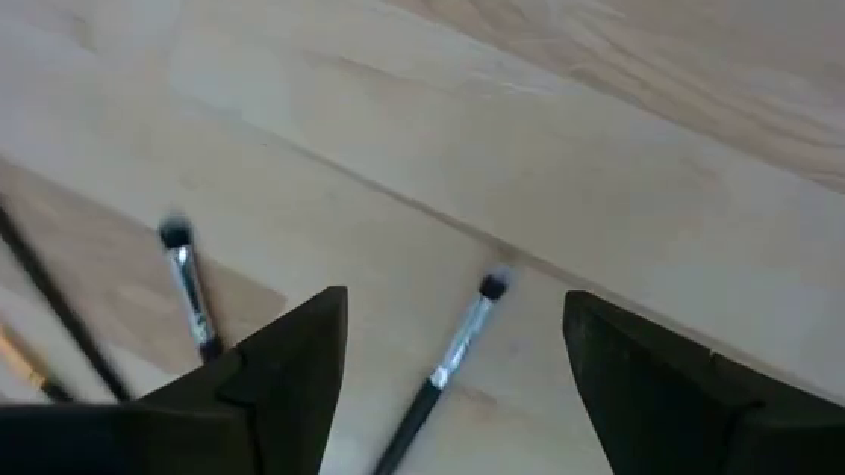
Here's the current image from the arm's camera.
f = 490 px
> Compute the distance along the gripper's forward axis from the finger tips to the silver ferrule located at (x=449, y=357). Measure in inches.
~0.9 inches
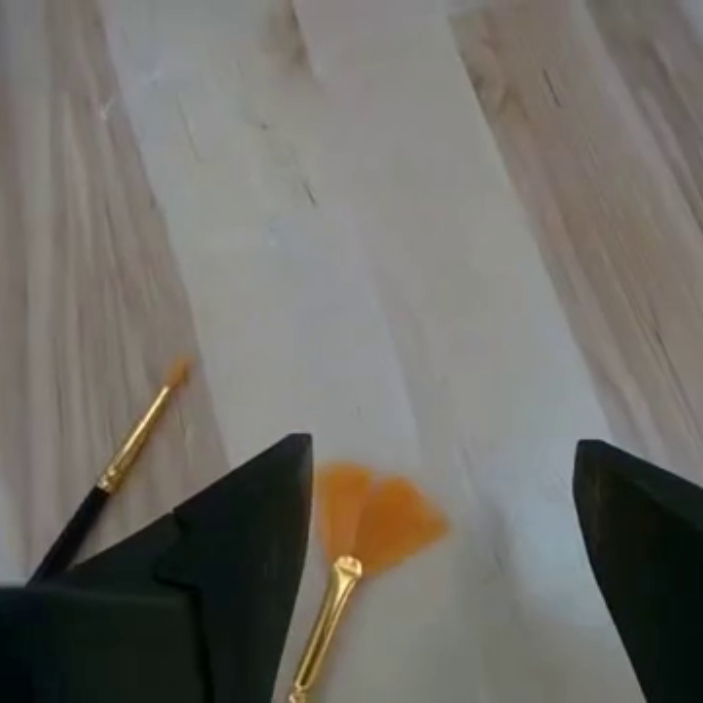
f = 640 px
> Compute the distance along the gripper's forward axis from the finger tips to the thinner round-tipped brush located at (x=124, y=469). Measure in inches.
~1.1 inches
